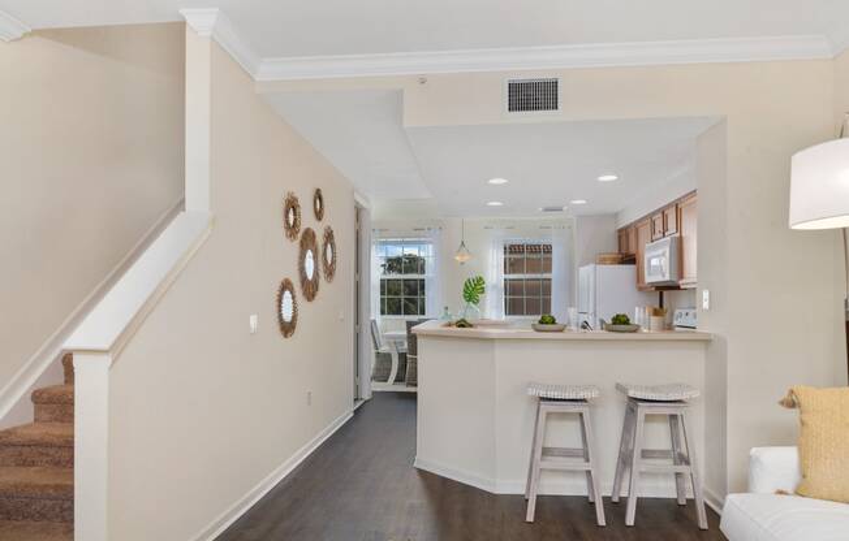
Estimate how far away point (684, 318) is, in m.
5.21
